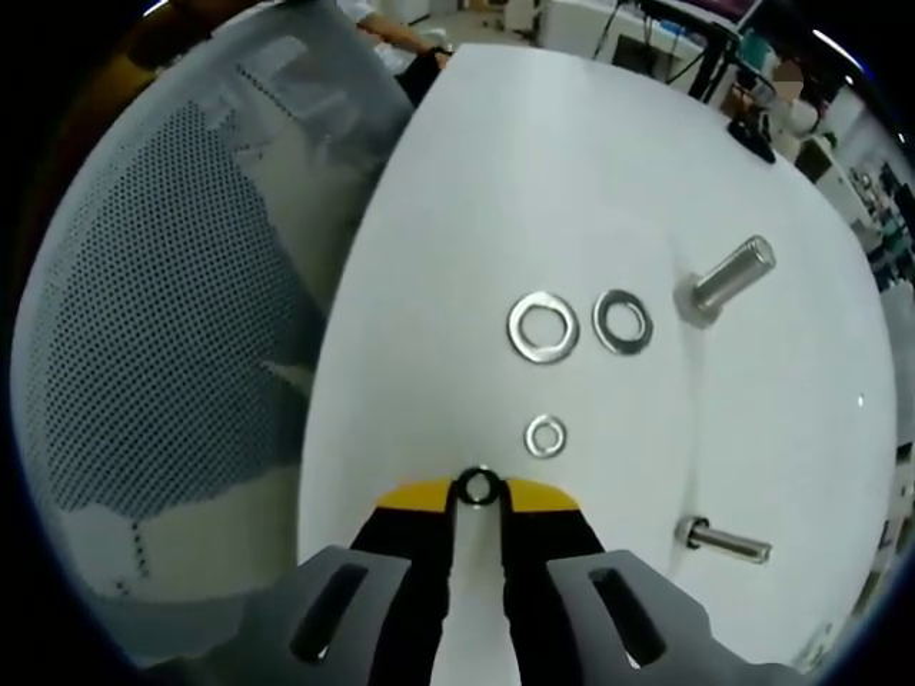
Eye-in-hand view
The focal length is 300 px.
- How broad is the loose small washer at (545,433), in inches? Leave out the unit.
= 0.8
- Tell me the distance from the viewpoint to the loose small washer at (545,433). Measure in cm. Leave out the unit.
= 12.8
